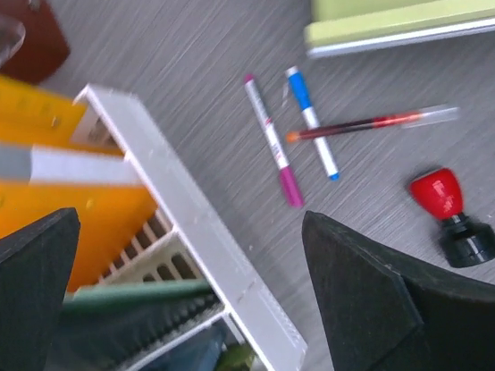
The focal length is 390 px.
In image terms, the vertical direction the pen @ (291, 191) must move to reach the blue marker @ (297, 82) is up.
The gripper lines up with the pen @ (291, 191) by moving to the right.
Best lateral move for the gripper to line up with the blue marker @ (297, 82): right.
